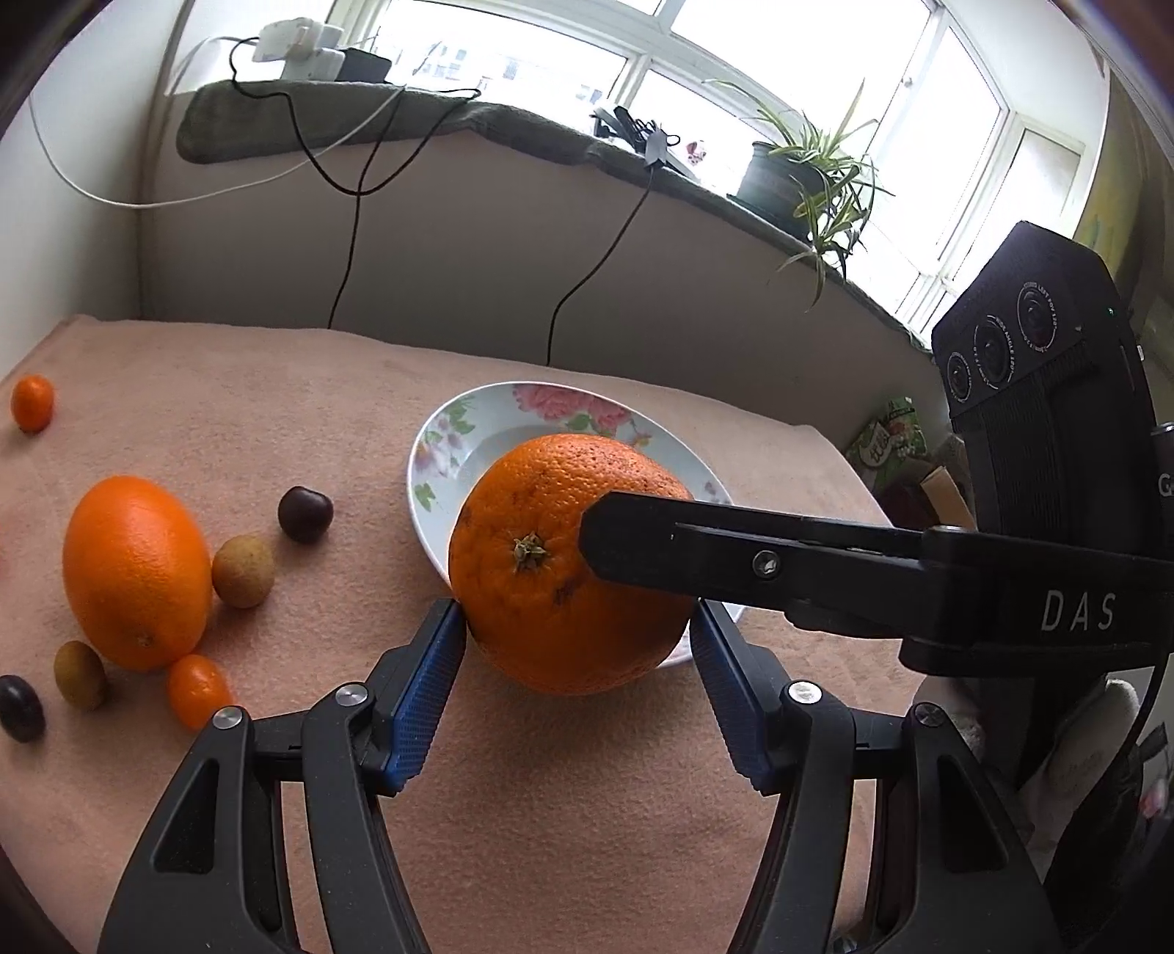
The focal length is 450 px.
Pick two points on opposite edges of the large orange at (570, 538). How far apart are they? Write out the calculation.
Real size ≈ 6.6 cm
Opposite edges: (570, 433), (570, 696)
Size in the image = 696 - 433 = 263 px
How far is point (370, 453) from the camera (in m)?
0.220
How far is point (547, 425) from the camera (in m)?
0.264
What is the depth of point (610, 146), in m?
0.349
